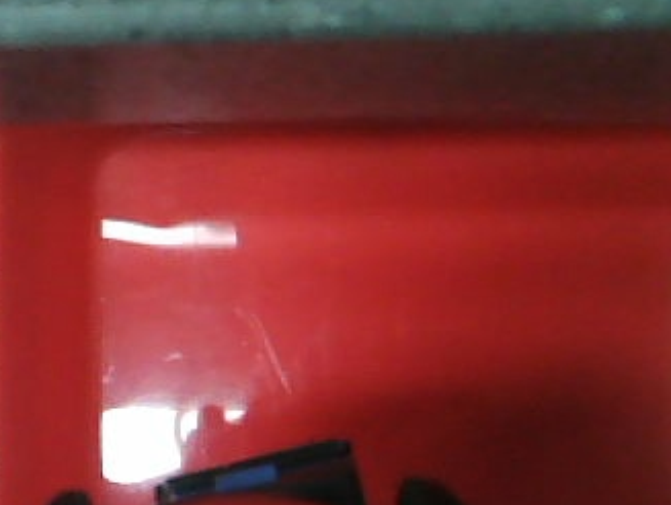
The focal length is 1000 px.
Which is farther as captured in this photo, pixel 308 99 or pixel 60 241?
pixel 60 241

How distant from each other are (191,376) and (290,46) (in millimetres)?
98

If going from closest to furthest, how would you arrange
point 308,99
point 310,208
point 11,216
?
1. point 308,99
2. point 11,216
3. point 310,208

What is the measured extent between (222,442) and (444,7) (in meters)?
0.111

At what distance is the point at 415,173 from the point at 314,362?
0.042m

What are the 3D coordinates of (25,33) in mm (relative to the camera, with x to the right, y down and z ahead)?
(-33, -23, 106)

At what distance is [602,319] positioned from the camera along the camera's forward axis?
0.200 meters

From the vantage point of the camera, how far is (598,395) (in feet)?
0.651

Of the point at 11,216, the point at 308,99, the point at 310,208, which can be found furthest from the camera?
the point at 310,208

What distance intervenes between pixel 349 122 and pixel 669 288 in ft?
0.231

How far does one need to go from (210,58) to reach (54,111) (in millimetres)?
49

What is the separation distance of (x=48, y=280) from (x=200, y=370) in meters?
0.034

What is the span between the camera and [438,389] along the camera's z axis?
19.7 cm

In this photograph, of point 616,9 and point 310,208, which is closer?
point 616,9

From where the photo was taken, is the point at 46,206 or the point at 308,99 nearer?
the point at 308,99

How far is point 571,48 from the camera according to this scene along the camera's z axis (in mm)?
120

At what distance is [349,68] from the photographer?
0.129 m

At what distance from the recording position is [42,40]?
106mm

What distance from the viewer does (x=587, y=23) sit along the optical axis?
0.357 feet

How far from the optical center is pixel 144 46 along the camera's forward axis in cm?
11.0

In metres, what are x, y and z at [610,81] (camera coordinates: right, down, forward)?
(0.039, -0.024, 0.148)

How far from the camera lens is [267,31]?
0.108 metres

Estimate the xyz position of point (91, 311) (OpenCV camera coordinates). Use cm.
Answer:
(-4.8, 1.1, 19.4)
